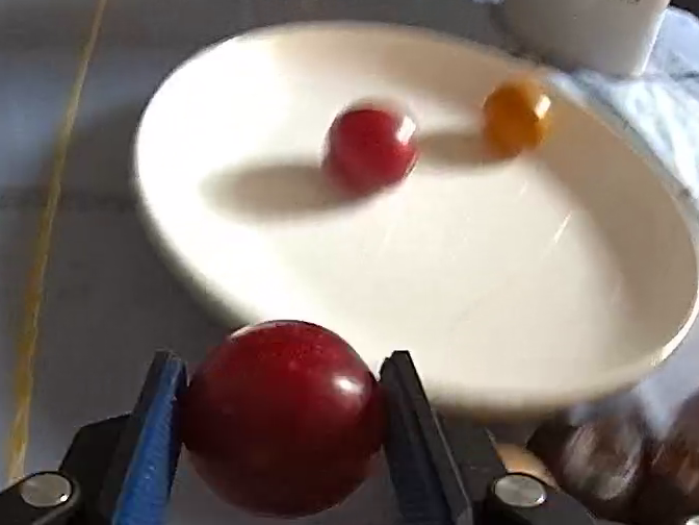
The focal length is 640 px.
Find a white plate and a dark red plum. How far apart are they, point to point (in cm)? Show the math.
White plate: pixel (457, 299), depth ~ 24.6 cm
Dark red plum: pixel (282, 431), depth ~ 10.3 cm
Gap in the image plane ~ 7.0 cm
Depth gap = 24.6 - 10.3 = 14.3 cm
Straight-line distance = sqrt(gap in the image plane**2 + depth gap**2) = sqrt(7.0**2 + 14.3**2) = 15.9 cm
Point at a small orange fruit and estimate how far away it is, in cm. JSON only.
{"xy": [516, 117], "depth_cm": 31.4}
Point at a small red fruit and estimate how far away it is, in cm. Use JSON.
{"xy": [370, 148], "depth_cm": 26.7}
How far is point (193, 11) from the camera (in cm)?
44.9
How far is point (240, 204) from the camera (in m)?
0.273
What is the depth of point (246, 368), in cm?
10.9
